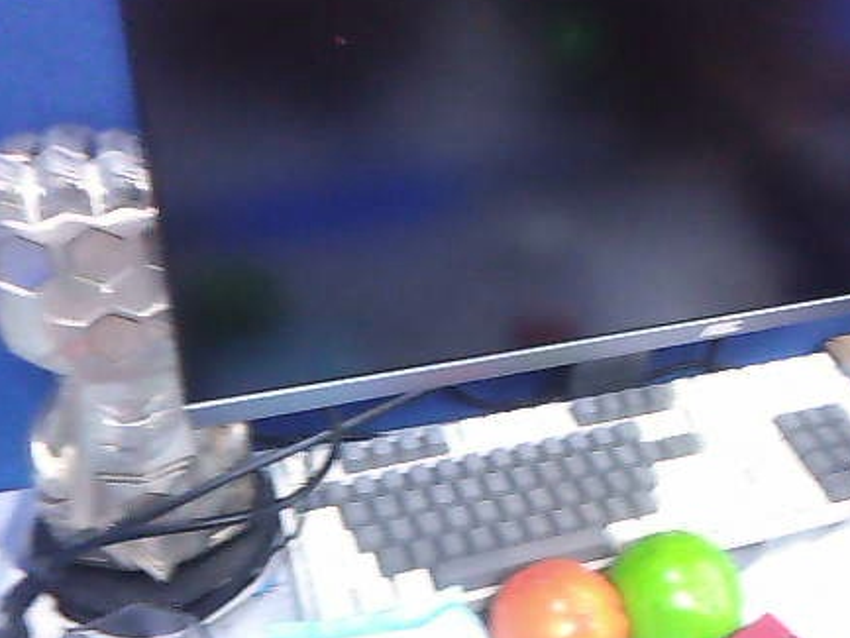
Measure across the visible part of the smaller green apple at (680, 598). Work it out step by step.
True span ≈ 6.5 cm
Edge pixels: (629, 615), (738, 581)
Apparent span = √((738 - 629)² + (615 - 581)²) = 114 px
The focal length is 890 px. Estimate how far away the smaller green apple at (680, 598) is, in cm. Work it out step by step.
Depth = focal length · true span / apparent span = 890 · 6.5 / 114 = 50.7 cm
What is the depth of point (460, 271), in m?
0.432
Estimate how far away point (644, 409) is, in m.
0.649
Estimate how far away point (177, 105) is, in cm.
33.8
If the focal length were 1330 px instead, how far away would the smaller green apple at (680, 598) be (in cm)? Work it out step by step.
Depth = focal length · true span / apparent span = 1330 · 6.5 / 114 = 75.8 cm
